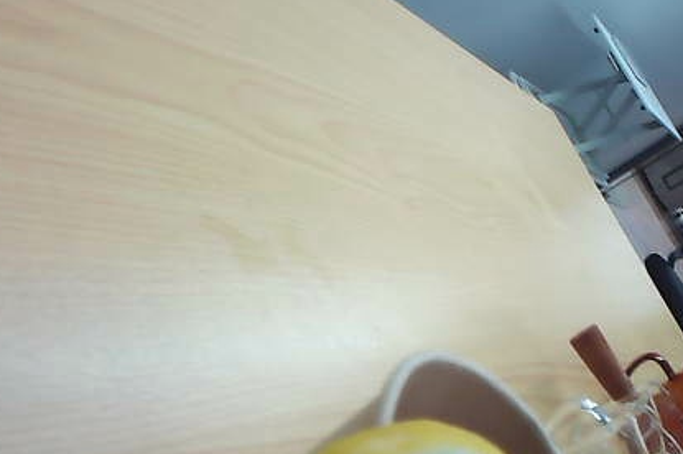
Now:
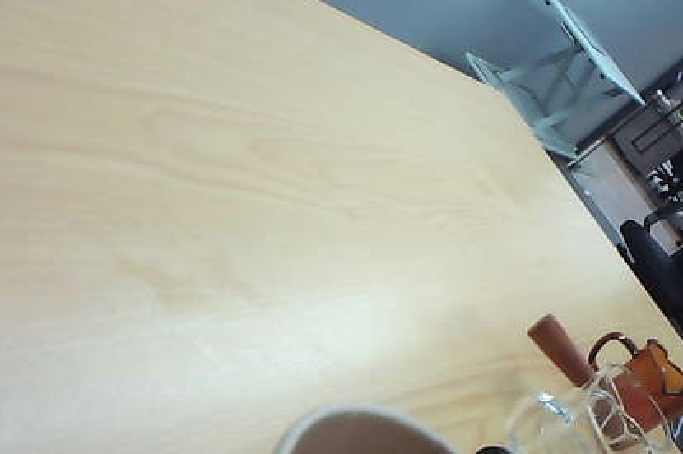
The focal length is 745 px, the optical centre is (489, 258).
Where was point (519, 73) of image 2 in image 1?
[559, 97]
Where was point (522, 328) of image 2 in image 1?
[563, 337]
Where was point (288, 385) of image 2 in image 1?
[346, 358]
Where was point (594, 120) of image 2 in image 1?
[629, 152]
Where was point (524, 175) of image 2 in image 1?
[567, 191]
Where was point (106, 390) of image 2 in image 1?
[184, 336]
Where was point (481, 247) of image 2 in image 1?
[525, 254]
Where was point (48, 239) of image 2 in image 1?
[140, 185]
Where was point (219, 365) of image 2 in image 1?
[286, 329]
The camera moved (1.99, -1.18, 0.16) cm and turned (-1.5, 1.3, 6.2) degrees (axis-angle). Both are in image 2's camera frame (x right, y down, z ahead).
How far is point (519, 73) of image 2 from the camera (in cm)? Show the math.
In image 1: (559, 97)
Lens distortion: small
Corrected for the turn = (559, 97) rotated by (1.5, -1.3, -6.2) degrees = (523, 71)
Disparity in x = 523 - 519 = 4 px, too small to triangulate
Estimated depth ≈ 333.3 cm
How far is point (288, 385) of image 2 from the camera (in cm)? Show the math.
In image 1: (346, 358)
Lens distortion: small
Corrected for the turn = (346, 358) rotated by (1.5, -1.3, -6.2) degrees = (340, 354)
Disparity in x = 340 - 288 = 52 px
Pixels from centre = 340 - 489 = -149 px
Depth = (focal length × move right - pixels from centre × move ahead) / disparity = (745 × 1.99 - (-149) × 0.16) / 52 = (1482.55 - (-23.84)) / 52 = 1506.39 / 52 = 29.0 cm
